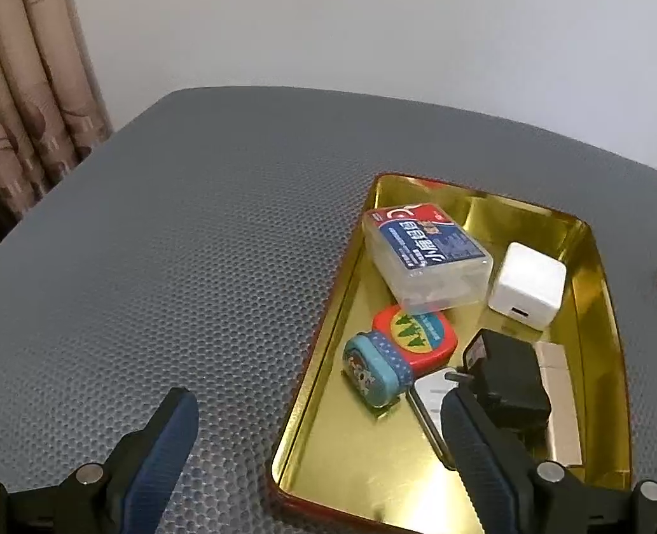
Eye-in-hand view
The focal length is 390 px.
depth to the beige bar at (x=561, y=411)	17 centimetres.
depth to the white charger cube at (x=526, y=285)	22 centimetres.
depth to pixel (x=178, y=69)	54 centimetres.
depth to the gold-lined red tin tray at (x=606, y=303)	20 centimetres.
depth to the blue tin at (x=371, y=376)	19 centimetres.
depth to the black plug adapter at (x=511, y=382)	17 centimetres.
